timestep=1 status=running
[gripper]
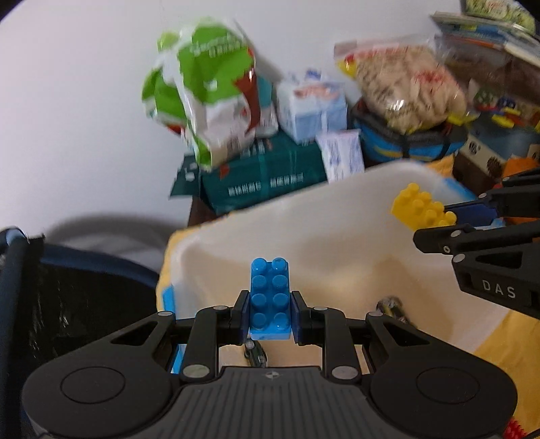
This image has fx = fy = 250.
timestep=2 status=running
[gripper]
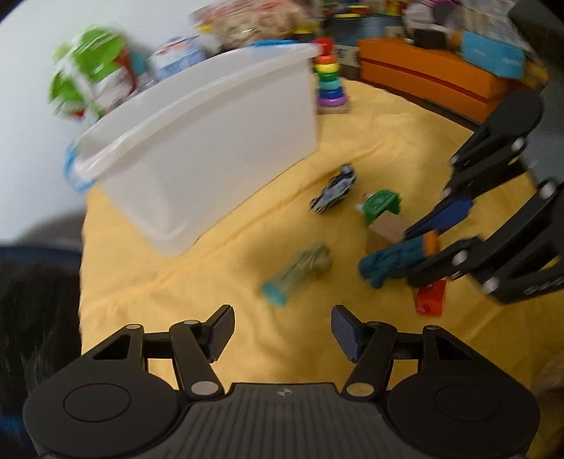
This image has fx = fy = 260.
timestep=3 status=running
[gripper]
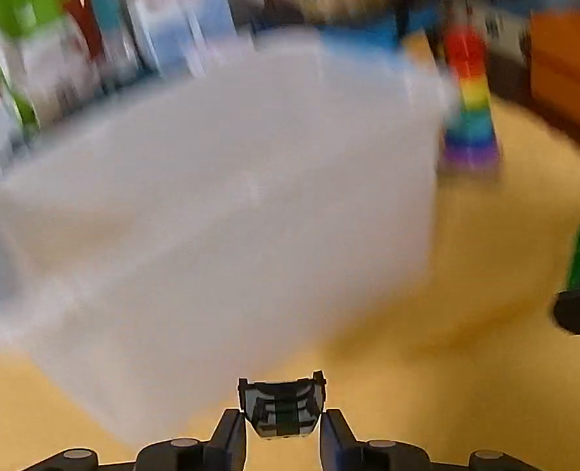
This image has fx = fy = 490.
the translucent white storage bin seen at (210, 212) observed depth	19.2 cm
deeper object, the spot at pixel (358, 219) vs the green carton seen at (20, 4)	the green carton seen at (20, 4)
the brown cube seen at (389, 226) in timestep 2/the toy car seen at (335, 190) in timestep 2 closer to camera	the brown cube
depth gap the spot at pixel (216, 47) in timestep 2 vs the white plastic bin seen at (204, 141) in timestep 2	34.8 cm
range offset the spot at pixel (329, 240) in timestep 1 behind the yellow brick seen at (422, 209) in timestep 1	10.4 cm
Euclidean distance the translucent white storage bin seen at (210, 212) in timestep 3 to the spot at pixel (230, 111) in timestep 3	19.0 cm
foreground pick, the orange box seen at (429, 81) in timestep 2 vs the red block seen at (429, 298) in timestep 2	the red block
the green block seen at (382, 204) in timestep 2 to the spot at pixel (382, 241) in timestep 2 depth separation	3.0 cm
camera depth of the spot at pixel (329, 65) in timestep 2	33.4 cm
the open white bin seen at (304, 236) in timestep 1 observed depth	24.3 cm
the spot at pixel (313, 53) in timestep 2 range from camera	21.5 cm
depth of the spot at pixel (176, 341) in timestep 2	8.4 cm
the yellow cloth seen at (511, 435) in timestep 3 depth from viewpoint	22.3 cm
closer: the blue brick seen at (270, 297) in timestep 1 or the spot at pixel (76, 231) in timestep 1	the blue brick seen at (270, 297) in timestep 1
